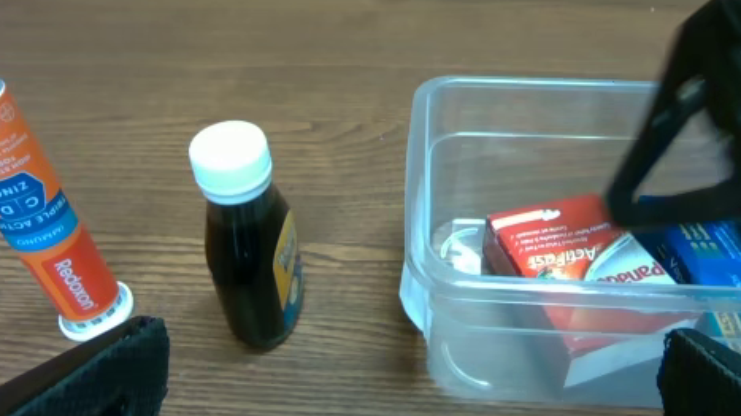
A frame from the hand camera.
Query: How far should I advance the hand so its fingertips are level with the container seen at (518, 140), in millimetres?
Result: Looks like 176 millimetres.
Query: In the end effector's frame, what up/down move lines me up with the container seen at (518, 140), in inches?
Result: Shift 1.4 inches down.
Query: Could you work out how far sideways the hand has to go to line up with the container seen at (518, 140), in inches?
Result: Something like 2.2 inches right.
